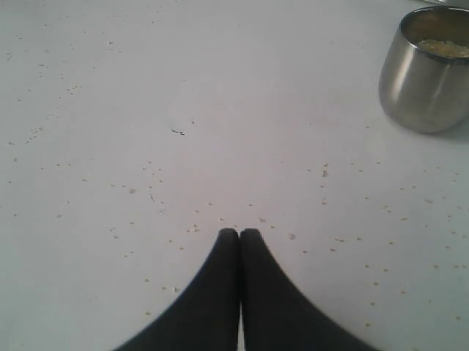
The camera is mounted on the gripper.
[request] up/down in my cam frame to face the cup at (425, 73)
[reply] up
[request] I need the approach-axis distance from the fingertips to the cup at (425, 73). Use centimeters. Digits only.
[reply] 14.8
[request] Am I to the right of the cup at (425, 73), meaning I should slide left? Write 1 for yes and 0 for no.
[reply] 0
